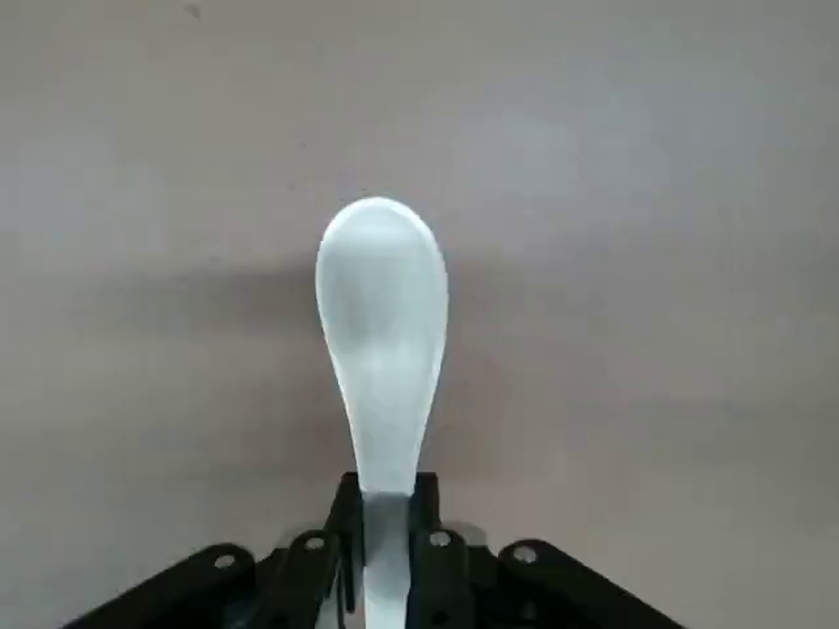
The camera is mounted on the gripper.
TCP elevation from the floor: 101 millimetres
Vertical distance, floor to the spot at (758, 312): 0 millimetres
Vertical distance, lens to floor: 243 millimetres
